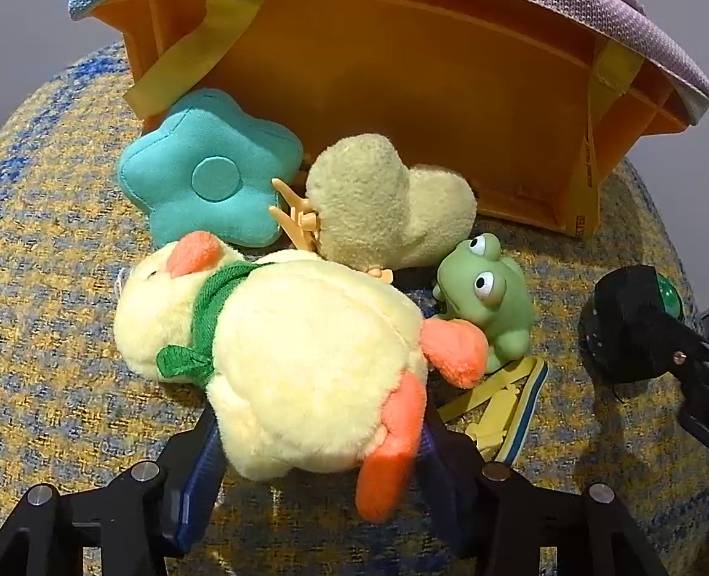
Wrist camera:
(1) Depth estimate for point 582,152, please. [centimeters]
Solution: 17.3 cm
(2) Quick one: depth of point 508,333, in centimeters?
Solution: 14.2 cm
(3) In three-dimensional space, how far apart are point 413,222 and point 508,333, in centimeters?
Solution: 5.8 cm
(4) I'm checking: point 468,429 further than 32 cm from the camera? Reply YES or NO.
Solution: NO
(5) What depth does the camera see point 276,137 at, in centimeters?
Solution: 14.4 cm
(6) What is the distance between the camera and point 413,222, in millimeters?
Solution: 140 mm
